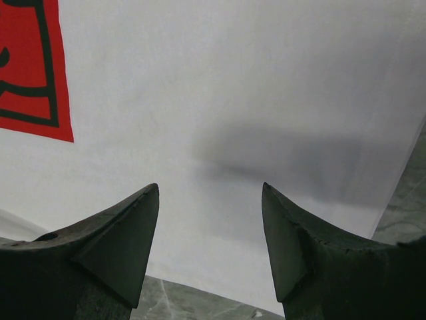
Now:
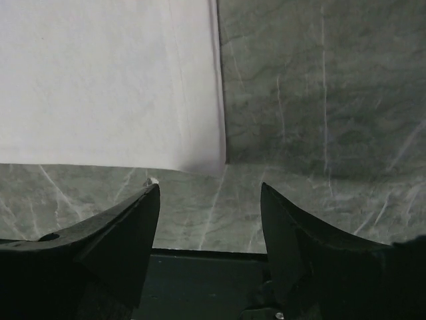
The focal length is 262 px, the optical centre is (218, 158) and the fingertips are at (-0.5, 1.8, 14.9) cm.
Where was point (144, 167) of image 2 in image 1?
[255, 306]
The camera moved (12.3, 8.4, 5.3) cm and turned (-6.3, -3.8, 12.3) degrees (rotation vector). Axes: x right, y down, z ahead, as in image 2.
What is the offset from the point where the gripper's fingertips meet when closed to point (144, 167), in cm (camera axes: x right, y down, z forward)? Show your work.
Same point in image 1: (255, 306)
Lens distortion: small
Without the rotation = (255, 306) rotated by (6.3, 3.8, -12.3) degrees = (297, 260)
Disparity in x = 297 - 144 = 153 px
Pixels from centre = 297 - 218 = 79 px
Depth = (focal length * move right - pixels from centre * move ahead) / disparity = (262 * 12.3 - 79 * 5.3) / 153 = (3222.6 - 418.7) / 153 = 2803.9 / 153 = 18.3 cm
Right of the camera = (x - centre x) * depth / focal length = (144 - 218) * 18.3 / 262 = -5.2 cm
Down from the camera = (y - centre y) * depth / focal length = (167 - 158) * 18.3 / 262 = 0.6 cm
Offset = (right, down, depth) - fingertips = (-5.2, 0.6, 18.3) - (-0.5, 1.8, 14.9) = (-4.7, -1.2, 3.4) cm
Between the fingers? no
